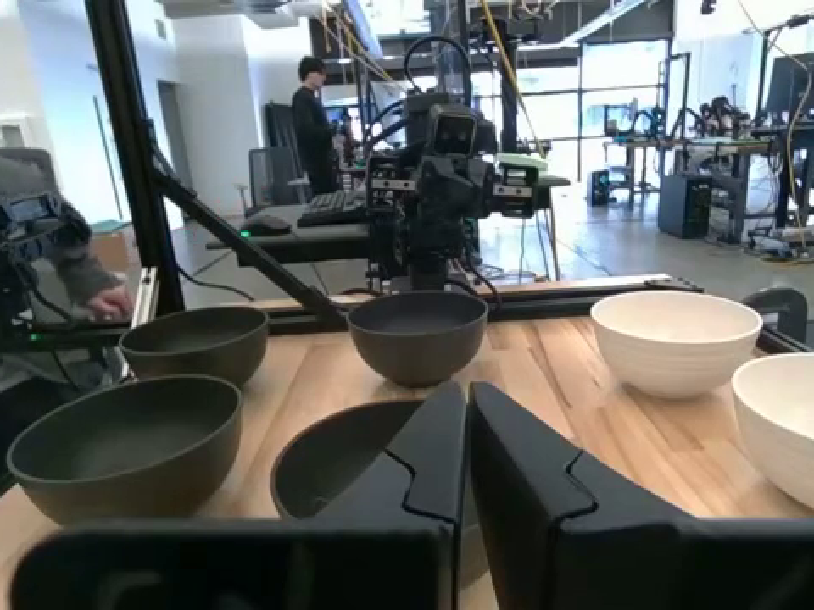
### Say the white bowl at (x=685, y=354) is blown leftward. Does it drift toward the middle or the edge of the image? Answer in JSON.
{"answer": "the middle"}

### To close the sideways distance to the light worktable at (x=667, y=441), should the arm shift left or right as seen by the wrist camera? Answer in JSON.
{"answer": "right"}

### If the robot shifts sideways to the camera's left, does it go away from or toward the black bowl at (x=128, y=448)? Answer in JSON.
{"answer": "toward"}

